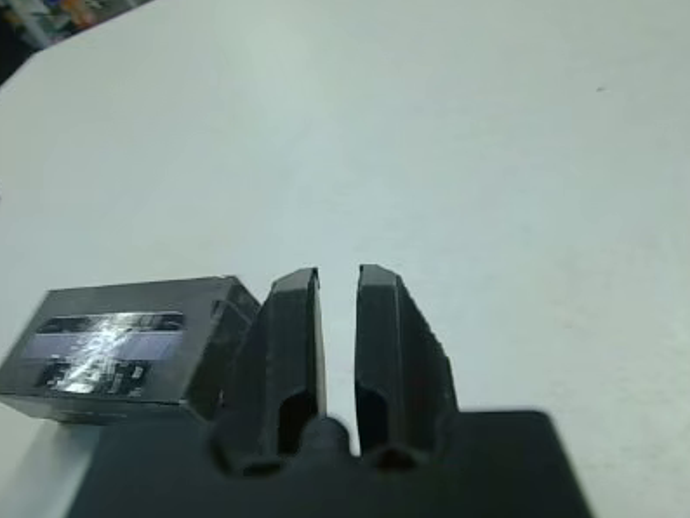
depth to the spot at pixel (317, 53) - 38.8 cm
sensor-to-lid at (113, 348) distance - 20.6 cm
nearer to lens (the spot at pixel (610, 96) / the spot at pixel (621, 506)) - The spot at pixel (621, 506)
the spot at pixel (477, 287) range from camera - 18.8 cm
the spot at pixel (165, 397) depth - 17.5 cm
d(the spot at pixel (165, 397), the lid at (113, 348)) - 4.6 cm
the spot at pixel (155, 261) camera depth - 29.6 cm
